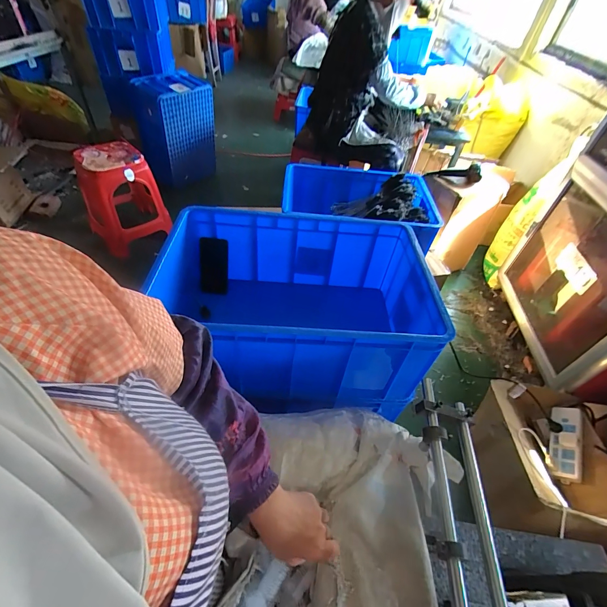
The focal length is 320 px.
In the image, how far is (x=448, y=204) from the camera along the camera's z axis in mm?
1580

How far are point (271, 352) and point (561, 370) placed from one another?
44.35 inches

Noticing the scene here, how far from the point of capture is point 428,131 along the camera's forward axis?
165.7 cm

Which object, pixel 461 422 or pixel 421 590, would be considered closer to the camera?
pixel 421 590

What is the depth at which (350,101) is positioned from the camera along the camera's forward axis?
1573mm

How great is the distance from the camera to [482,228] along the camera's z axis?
5.588 ft

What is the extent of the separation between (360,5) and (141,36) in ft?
4.922

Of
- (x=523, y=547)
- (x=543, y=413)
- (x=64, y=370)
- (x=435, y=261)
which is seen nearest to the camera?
(x=64, y=370)

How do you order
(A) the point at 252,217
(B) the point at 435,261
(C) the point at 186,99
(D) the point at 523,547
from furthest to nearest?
(C) the point at 186,99 > (B) the point at 435,261 > (A) the point at 252,217 > (D) the point at 523,547

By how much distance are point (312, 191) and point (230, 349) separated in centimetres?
119.8

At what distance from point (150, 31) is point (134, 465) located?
273.3 centimetres

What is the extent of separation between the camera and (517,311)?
5.097 ft

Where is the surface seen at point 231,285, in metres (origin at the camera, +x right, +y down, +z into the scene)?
(-0.230, -0.059, 1.043)

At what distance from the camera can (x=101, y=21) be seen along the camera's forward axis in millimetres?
2029

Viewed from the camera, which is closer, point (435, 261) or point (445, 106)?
point (435, 261)

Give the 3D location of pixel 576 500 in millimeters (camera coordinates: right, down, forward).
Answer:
(802, 580, 955)

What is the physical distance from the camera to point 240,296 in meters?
1.050

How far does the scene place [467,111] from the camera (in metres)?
2.251

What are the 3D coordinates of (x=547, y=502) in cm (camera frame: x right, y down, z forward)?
(61.7, 50.3, 82.1)

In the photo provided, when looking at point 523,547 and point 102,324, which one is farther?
point 523,547

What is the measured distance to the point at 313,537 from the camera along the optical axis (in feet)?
1.335

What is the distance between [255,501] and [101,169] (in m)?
1.757

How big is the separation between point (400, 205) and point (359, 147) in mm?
580
